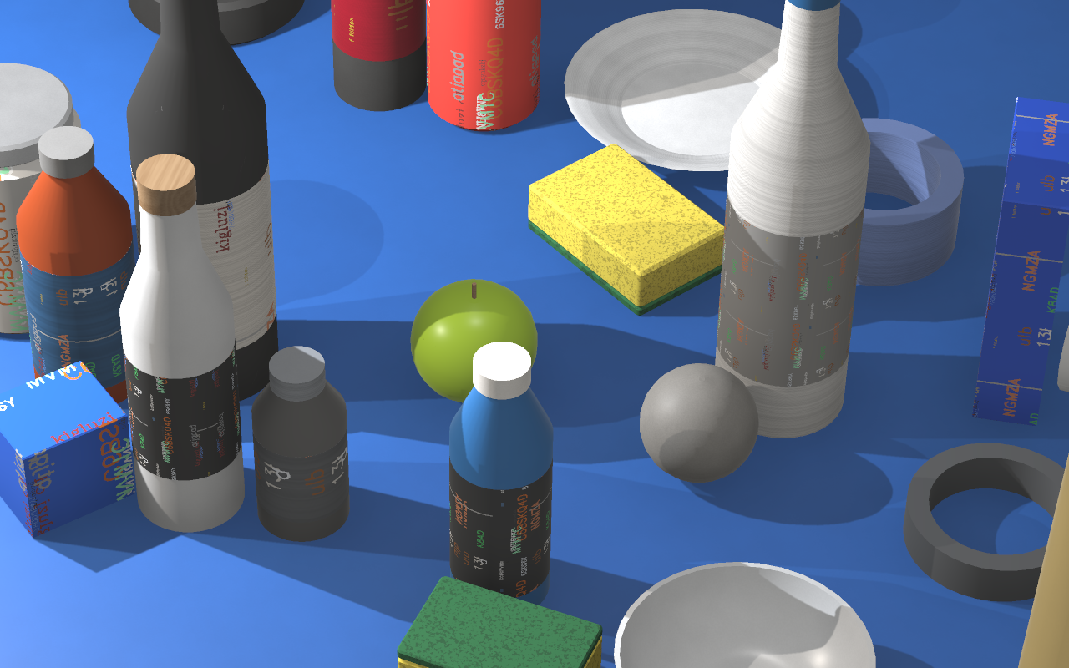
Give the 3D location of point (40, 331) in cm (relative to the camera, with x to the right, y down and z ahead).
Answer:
(-28.0, -0.1, 182.5)

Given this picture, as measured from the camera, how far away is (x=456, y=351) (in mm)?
1818

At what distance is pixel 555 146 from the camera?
204.3 centimetres

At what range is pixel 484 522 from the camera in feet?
5.542

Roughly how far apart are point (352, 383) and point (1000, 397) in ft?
1.228

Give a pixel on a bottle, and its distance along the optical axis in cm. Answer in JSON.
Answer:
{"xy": [301, 448], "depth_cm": 173.1}

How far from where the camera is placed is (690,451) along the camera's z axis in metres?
1.776

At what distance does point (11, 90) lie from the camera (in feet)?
6.061

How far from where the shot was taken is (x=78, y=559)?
1765mm

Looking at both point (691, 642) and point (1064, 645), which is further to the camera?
point (691, 642)

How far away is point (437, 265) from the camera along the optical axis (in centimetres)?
195.5

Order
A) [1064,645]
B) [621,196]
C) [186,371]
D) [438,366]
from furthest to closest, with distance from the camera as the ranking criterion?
[621,196] → [438,366] → [186,371] → [1064,645]

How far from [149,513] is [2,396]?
10.3cm

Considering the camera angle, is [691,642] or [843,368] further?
[843,368]

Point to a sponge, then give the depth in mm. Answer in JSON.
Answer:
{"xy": [626, 229], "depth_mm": 1929}

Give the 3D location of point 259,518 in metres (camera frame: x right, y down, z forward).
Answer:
(-0.153, 0.102, 1.789)

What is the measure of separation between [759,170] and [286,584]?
341 millimetres

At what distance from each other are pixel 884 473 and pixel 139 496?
41.8 centimetres

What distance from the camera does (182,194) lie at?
5.398 ft
